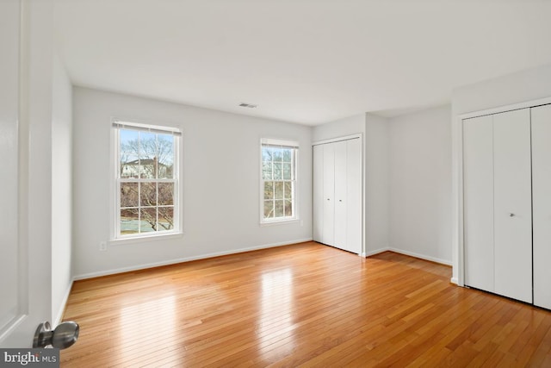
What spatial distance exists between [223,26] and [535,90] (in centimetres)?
323

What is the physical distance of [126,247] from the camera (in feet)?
12.1

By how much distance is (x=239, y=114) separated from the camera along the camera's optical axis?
4.67 meters

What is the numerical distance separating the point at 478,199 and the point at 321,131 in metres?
3.05

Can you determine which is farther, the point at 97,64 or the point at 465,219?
the point at 465,219

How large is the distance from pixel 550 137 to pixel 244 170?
157 inches

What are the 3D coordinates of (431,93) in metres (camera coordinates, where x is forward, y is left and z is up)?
(3.57, -2.15, 1.24)

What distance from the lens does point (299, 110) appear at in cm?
444

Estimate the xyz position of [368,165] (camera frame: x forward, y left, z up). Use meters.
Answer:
(4.62, -1.66, 0.32)

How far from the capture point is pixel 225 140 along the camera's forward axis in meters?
4.55

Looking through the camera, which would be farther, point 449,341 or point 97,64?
point 97,64

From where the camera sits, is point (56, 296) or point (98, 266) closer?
point (56, 296)

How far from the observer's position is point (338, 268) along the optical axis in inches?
155

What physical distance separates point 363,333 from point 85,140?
12.9ft

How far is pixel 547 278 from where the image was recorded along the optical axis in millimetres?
2652

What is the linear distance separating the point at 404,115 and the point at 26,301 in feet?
17.1

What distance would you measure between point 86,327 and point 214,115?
10.8 feet

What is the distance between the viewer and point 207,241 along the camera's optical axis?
438cm

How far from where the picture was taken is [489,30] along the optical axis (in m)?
2.10

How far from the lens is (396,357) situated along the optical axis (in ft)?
6.43

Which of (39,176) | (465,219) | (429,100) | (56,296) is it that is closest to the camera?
(39,176)

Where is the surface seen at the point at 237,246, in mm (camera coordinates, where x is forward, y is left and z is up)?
(4707, 694, -1123)

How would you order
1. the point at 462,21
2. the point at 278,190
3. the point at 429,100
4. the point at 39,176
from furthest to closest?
the point at 278,190, the point at 429,100, the point at 462,21, the point at 39,176
